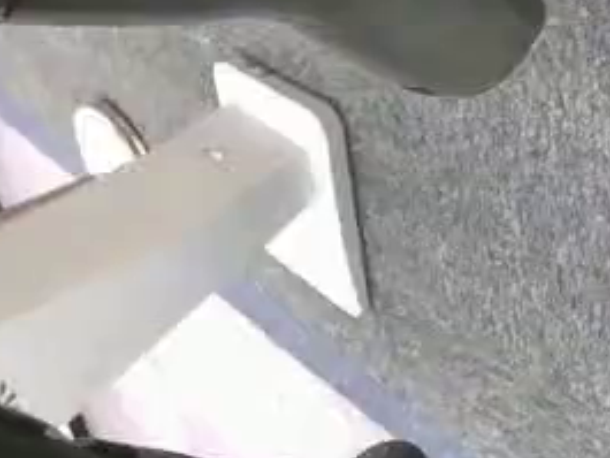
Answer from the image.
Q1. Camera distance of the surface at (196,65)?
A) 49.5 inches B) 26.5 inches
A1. A)

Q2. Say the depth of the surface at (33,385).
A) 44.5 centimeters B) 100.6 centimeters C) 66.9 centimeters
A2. B)

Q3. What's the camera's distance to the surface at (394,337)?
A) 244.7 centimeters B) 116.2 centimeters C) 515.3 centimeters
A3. B)

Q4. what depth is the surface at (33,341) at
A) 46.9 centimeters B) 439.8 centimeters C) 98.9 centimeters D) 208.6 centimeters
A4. C)

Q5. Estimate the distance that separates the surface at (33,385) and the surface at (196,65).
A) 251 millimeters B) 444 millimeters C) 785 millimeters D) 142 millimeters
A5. B)

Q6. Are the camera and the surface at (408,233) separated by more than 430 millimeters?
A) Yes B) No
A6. A)

